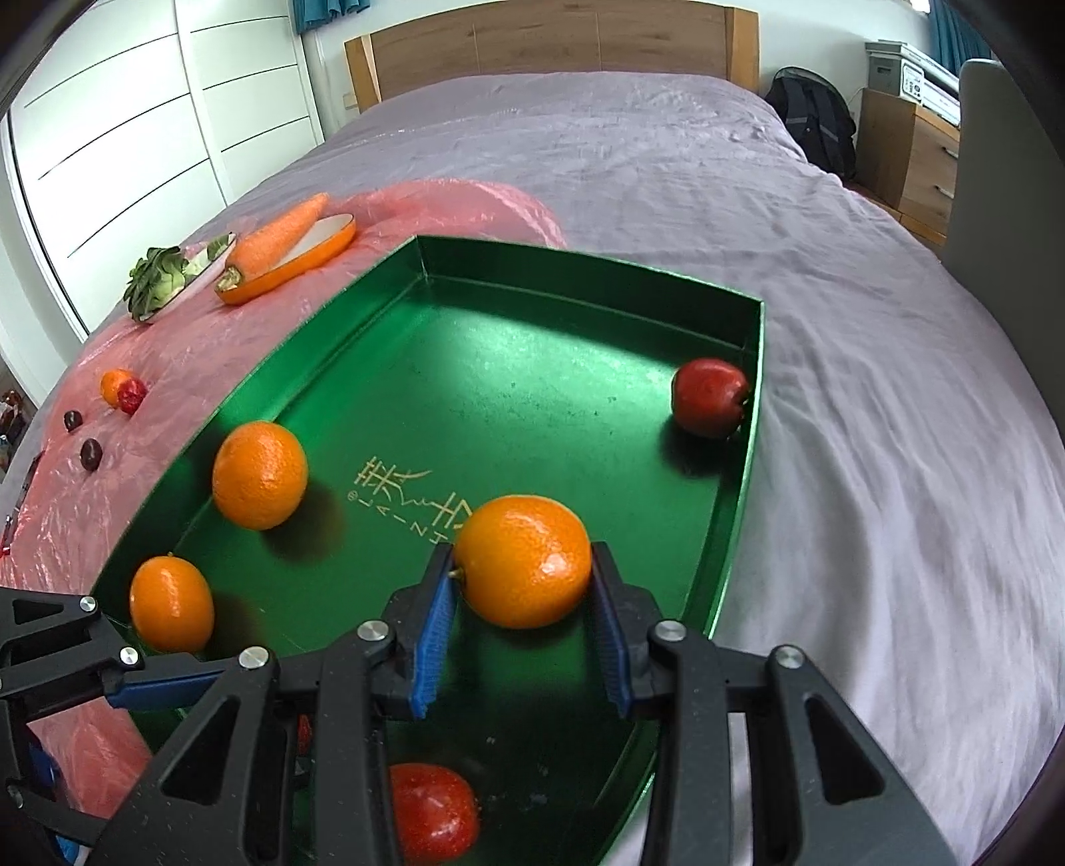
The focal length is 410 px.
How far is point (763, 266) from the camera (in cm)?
23.7
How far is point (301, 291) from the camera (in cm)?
27.4
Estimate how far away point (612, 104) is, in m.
0.726
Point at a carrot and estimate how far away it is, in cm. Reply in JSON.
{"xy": [264, 248], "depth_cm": 32.5}
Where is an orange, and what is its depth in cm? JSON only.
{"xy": [523, 551], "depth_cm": 9.8}
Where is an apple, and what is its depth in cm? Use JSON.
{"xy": [711, 389], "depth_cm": 14.4}
